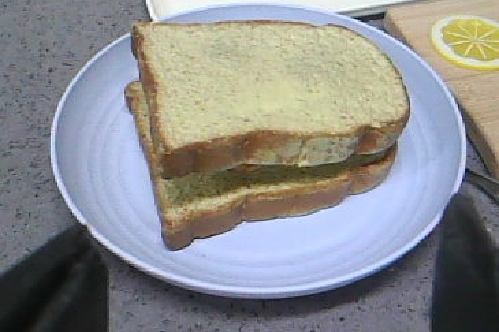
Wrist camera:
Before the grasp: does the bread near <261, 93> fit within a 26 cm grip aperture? yes
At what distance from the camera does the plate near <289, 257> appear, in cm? about 33.5 cm
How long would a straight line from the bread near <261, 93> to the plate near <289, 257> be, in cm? about 8.4 cm
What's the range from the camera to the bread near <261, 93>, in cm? about 33.9 cm
